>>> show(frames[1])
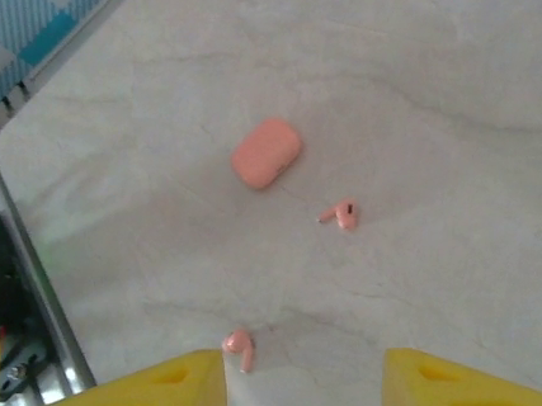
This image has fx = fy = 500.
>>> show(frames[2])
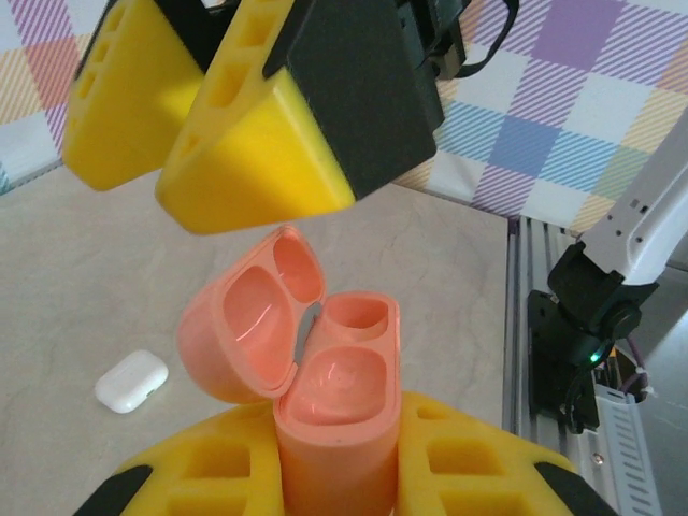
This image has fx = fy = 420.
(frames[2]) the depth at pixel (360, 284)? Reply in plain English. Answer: That's 55.7 centimetres.
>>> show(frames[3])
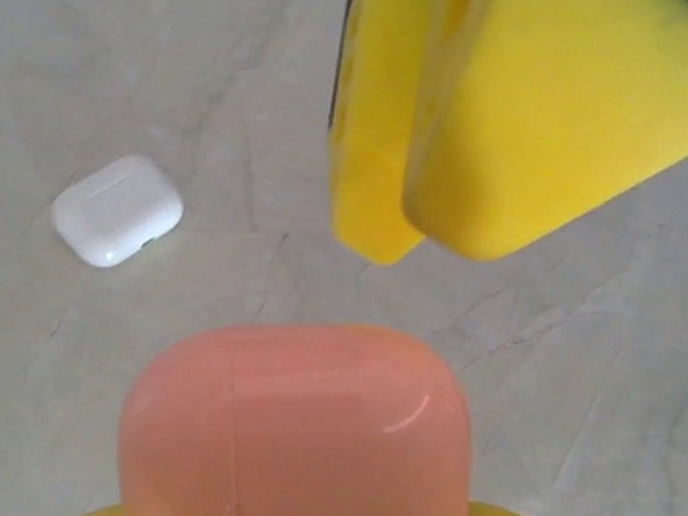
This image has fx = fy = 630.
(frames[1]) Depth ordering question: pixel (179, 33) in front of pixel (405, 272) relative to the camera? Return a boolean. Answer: false
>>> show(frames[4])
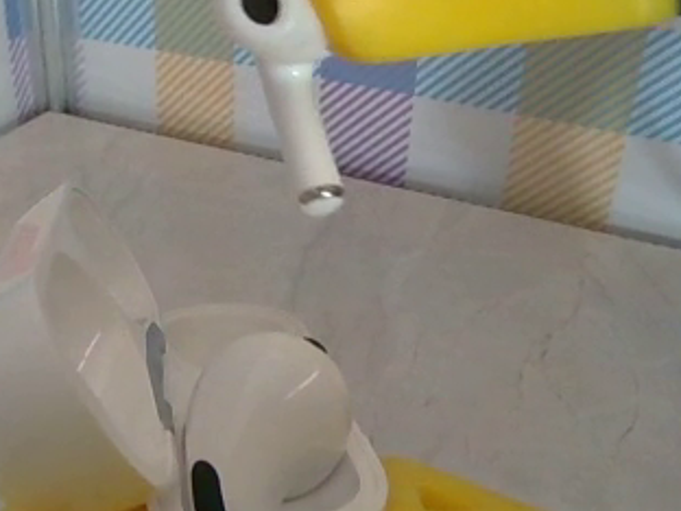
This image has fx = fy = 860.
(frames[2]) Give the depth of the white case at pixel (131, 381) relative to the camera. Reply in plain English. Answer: Roughly 38.0 centimetres from the viewpoint.
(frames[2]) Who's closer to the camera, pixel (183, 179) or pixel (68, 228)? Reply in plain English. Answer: Pixel (183, 179), it seems.
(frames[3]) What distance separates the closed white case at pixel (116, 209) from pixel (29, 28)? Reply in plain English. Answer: 14.6 centimetres or so.
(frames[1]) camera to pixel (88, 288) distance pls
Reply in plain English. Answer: It's 47.1 centimetres away.
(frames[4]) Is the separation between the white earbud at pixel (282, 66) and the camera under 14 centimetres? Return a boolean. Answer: true
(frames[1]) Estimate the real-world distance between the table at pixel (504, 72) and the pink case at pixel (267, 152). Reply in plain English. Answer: Just about 19.3 centimetres.
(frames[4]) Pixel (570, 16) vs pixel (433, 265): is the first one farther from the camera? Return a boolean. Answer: false
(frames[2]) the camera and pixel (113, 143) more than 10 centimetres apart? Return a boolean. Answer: true
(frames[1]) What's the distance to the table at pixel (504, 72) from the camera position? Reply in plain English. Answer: 36.4 centimetres from the camera.
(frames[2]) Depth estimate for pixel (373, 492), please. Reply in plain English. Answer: 6.6 centimetres or so.
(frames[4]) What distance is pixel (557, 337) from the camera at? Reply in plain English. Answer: Depth: 58.1 centimetres.
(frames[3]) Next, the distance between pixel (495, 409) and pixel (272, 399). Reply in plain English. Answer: roughly 28.1 centimetres
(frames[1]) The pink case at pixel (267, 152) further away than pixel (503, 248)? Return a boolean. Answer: true
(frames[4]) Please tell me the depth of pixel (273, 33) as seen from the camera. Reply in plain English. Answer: Approximately 8.8 centimetres.
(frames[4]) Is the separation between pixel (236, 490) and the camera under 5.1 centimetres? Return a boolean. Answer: false
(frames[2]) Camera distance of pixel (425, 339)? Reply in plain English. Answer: Close to 50.1 centimetres.
